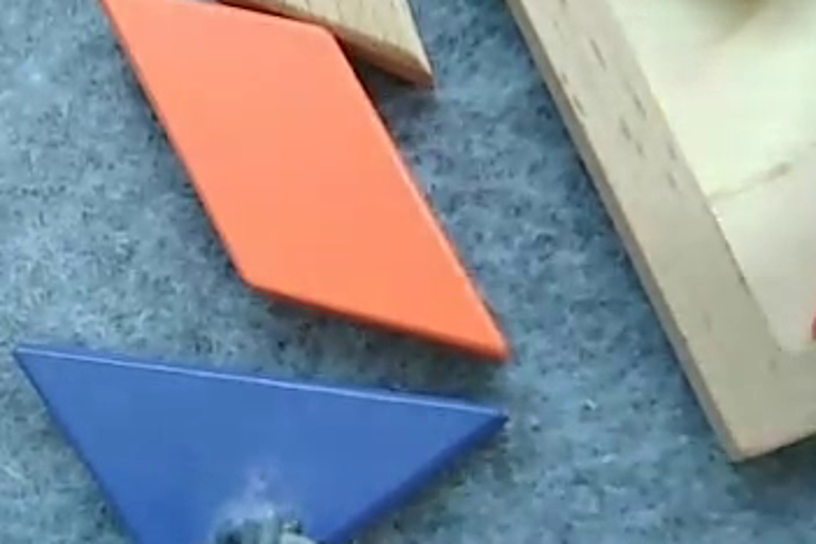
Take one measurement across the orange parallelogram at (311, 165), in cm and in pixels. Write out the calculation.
True size ≈ 2.5 cm
Edge pixels: (213, 221), (383, 125)
Apparent size = √((383 - 213)² + (221 - 125)²) = 195 px
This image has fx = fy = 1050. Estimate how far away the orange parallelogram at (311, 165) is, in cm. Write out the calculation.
Distance = focal length × true size / apparent size = 1050 × 2.5 / 195 = 13.5 cm
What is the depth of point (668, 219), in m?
0.127
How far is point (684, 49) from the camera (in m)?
0.134
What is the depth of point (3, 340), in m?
0.151
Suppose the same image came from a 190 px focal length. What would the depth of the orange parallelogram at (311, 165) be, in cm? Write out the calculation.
Distance = focal length × true size / apparent size = 190 × 2.5 / 195 = 2.4 cm
